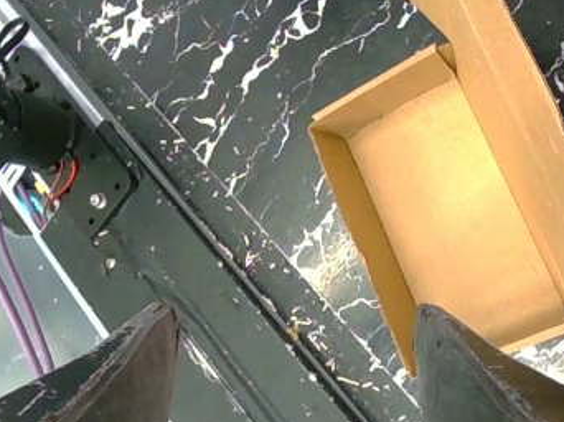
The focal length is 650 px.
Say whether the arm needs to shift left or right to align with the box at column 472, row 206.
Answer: Right
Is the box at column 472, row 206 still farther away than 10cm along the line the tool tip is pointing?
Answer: Yes
